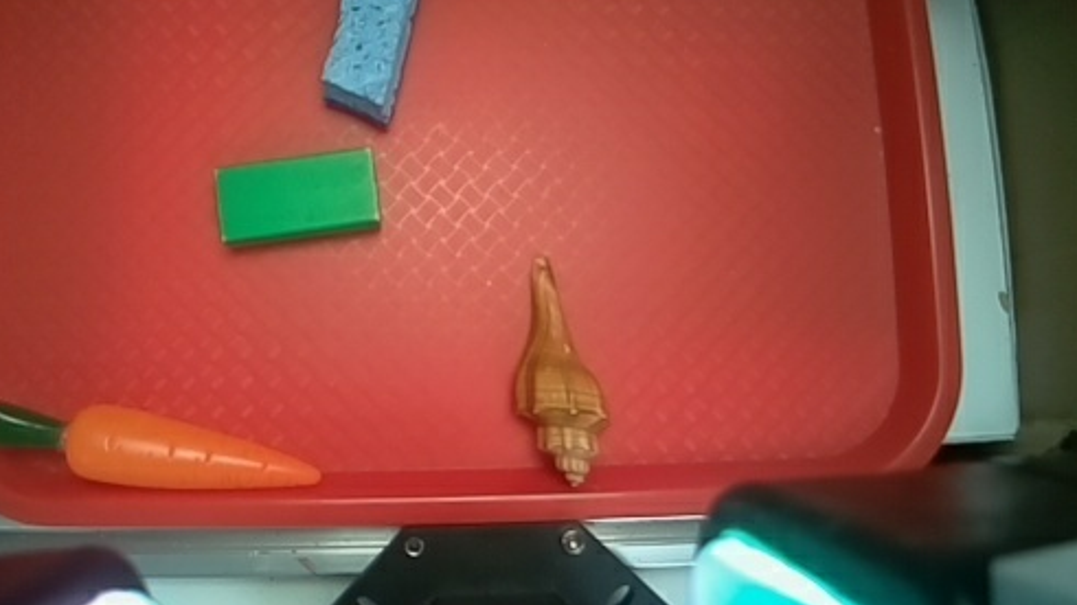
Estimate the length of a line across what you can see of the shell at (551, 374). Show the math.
Physical span ≈ 2.8 cm
Edges: (514, 390), (585, 361)
Span in the image = √((585 − 514)² + (390 − 361)²) = 77 px
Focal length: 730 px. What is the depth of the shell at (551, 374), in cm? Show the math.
Depth = focal length × physical span / span in the image = 730 × 2.8 / 77 = 26.5 cm
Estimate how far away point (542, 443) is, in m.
0.268
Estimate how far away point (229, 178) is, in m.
0.274
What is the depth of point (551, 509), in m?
0.270
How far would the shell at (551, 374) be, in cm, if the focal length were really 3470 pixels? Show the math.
Depth = focal length × physical span / span in the image = 3470 × 2.8 / 77 = 126.2 cm
